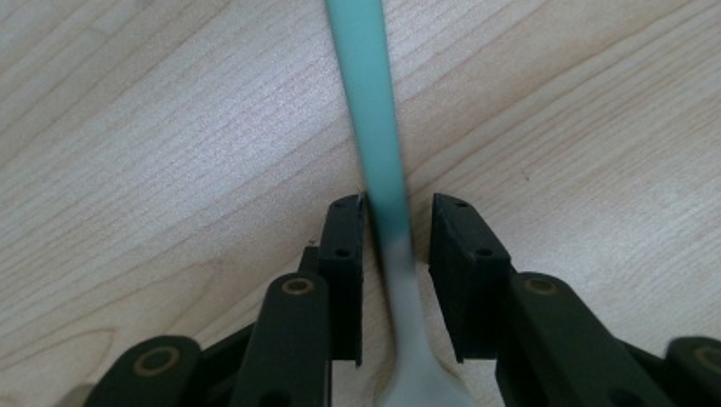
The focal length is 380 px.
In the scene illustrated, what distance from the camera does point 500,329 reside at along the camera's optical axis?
7.3cm

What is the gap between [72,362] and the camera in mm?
116

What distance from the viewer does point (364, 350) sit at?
0.113 meters

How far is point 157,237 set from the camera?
11.1 centimetres

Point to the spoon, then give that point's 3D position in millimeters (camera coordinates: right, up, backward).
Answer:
[384,171], at (6, 9, -105)

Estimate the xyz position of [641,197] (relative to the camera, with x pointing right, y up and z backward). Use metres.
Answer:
(0.082, 0.002, -0.110)

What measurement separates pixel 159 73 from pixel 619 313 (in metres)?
0.153

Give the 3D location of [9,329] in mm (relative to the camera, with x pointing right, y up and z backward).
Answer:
(-107, -39, -114)

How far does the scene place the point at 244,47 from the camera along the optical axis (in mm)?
103

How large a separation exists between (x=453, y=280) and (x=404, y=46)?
0.065 metres

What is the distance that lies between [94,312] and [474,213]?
4.52 inches

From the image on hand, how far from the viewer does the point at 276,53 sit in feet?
0.340

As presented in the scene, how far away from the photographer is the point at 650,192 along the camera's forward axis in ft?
0.361

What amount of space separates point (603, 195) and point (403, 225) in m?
0.063

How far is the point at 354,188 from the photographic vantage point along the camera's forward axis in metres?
0.110
